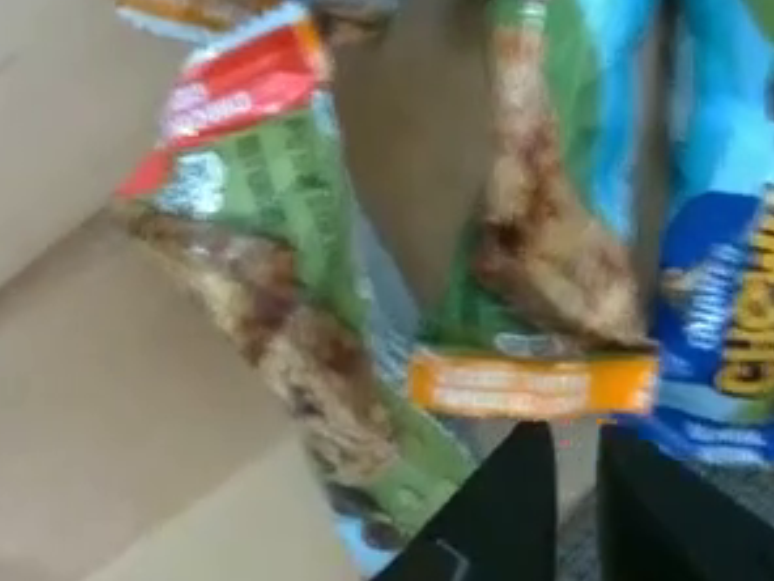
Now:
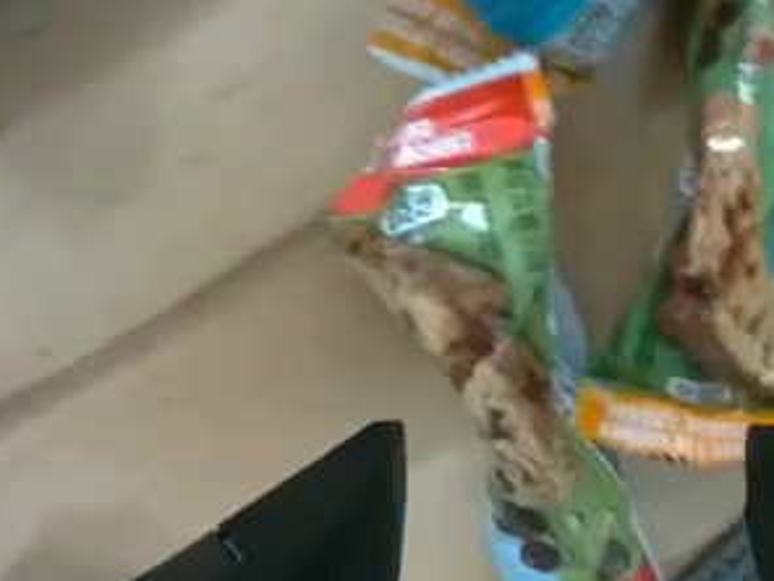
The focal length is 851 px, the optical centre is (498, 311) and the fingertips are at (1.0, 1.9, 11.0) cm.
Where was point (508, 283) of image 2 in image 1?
[296, 250]
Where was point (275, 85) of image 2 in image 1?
[40, 62]
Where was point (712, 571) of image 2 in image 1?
[582, 531]
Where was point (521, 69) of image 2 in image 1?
[291, 20]
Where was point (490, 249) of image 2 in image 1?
[272, 215]
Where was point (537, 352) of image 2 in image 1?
[345, 320]
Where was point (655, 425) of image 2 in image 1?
[491, 385]
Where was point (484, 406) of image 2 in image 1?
[286, 383]
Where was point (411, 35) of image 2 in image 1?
out of view
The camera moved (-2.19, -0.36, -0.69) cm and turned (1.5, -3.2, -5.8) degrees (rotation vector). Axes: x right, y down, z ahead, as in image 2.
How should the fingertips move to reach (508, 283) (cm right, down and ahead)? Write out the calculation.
Same point in image 1: (296, 250)
Lens distortion: small
Corrected for the turn = (296, 250) rotated by (-1.5, 3.2, 5.8) degrees = (352, 255)
Shift in x = 352 - 508 = -156 px
Pixels from centre = 352 - 498 = -146 px
Depth = (focal length * move right - pixels from centre * move ahead) / shift = (851 * (-2.19) - (-146) * (-0.69)) / (-156) = (-1863.69 - 100.74) / (-156) = -1964.43 / (-156) = 12.6 cm
Right of the camera = (x - centre x) * depth / focal length = (508 - 498) * 12.6 / 851 = 0.1 cm
Down from the camera = (y - centre y) * depth / focal length = (283 - 311) * 12.6 / 851 = -0.4 cm
Offset = (right, down, depth) - fingertips = (0.1, -0.4, 12.6) - (1.0, 1.9, 11.0) = (-0.9, -2.3, 1.6) cm
Between the fingers? no
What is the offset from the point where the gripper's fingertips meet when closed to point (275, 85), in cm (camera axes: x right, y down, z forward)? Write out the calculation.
Same point in image 1: (40, 62)
Lens distortion: small
Corrected for the turn = (40, 62) rotated by (-1.5, 3.2, 5.8) degrees = (128, 51)
Shift in x = 128 - 275 = -147 px
Pixels from centre = 128 - 498 = -370 px
Depth = (focal length * move right - pixels from centre * move ahead) / shift = (851 * (-2.19) - (-370) * (-0.69)) / (-147) = (-1863.69 - 255.3) / (-147) = -2118.99 / (-147) = 14.4 cm
Right of the camera = (x - centre x) * depth / focal length = (275 - 498) * 14.4 / 851 = -3.8 cm
Down from the camera = (y - centre y) * depth / focal length = (85 - 311) * 14.4 / 851 = -3.8 cm
Offset = (right, down, depth) - fingertips = (-3.8, -3.8, 14.4) - (1.0, 1.9, 11.0) = (-4.8, -5.7, 3.4) cm
Between the fingers? no
